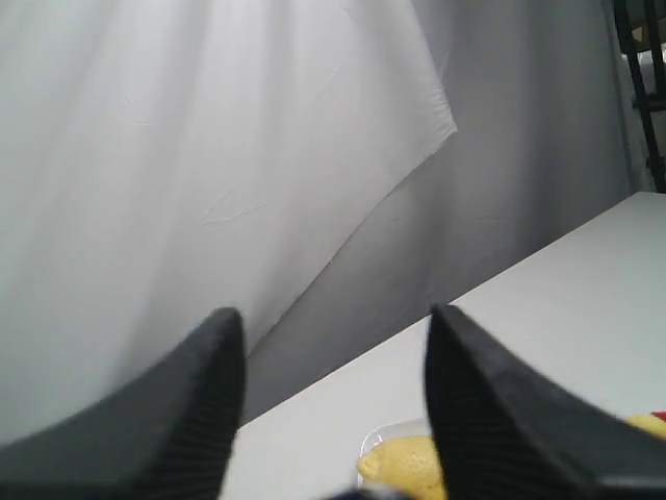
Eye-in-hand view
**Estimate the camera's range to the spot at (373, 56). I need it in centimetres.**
I'd say 82.8 centimeters.

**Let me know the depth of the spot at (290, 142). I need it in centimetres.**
The spot at (290, 142) sits about 81.6 centimeters away.

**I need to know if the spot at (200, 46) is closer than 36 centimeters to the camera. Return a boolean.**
false

